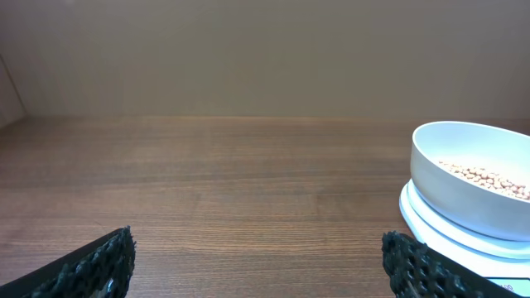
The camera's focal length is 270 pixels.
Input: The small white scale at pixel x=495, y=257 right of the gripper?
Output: yes
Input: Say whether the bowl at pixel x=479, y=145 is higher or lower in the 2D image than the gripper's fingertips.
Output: higher
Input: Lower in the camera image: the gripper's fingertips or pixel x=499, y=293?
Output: pixel x=499, y=293
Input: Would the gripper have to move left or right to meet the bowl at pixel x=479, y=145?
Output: right
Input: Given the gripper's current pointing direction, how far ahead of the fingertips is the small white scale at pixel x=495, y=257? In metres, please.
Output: 0.118 m
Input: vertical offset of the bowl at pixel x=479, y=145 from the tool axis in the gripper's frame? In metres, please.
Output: 0.076 m down
